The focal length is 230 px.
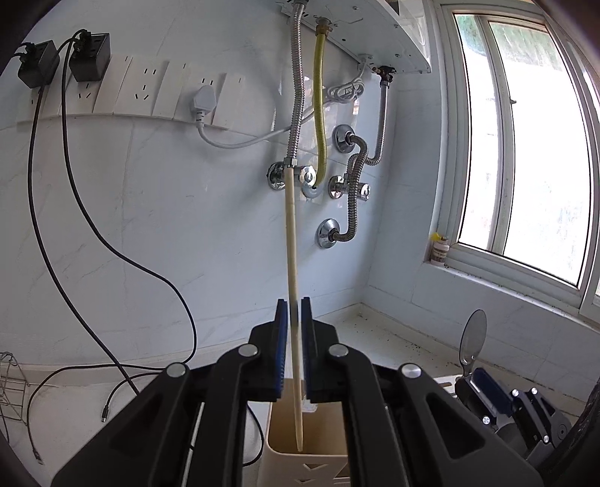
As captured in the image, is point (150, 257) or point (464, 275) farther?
point (464, 275)

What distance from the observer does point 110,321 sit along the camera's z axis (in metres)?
0.249

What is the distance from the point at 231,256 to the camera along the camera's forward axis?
0.362m

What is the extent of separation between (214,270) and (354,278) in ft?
1.300

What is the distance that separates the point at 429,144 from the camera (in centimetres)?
48.6

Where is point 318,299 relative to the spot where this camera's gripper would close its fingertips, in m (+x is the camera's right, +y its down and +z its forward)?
(0.052, 0.081, 0.409)

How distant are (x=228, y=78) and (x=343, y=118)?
0.261 metres

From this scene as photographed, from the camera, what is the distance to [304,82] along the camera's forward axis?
0.319 m

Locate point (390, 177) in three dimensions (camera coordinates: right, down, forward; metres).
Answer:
(0.263, -0.206, 0.588)

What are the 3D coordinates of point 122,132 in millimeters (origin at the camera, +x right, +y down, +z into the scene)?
(-218, -150, 198)

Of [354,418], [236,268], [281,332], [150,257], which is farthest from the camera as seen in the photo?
[236,268]

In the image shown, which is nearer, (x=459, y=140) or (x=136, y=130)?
(x=136, y=130)

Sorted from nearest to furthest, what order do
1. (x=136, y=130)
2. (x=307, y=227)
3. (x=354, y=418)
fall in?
(x=354, y=418) → (x=136, y=130) → (x=307, y=227)

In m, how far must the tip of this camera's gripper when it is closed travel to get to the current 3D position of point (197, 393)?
0.078

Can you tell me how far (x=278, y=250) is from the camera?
0.419m

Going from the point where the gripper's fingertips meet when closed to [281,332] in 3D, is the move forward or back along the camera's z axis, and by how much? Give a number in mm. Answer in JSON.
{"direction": "back", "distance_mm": 40}

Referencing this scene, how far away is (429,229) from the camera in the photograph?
517mm

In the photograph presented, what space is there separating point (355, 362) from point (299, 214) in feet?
1.224

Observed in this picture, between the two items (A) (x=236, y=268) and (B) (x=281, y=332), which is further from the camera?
(A) (x=236, y=268)

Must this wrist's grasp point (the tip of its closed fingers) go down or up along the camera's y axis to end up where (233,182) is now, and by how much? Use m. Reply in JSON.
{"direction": "up", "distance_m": 0.137}

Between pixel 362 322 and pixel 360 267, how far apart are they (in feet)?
0.528

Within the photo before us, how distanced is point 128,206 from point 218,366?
0.273 m

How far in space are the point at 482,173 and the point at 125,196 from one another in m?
0.790

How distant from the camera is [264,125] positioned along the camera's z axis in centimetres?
32.2

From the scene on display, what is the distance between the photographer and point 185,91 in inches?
8.85

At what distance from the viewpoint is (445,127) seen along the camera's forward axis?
47.2cm

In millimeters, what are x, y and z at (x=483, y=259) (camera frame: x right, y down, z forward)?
(485, 20, 456)
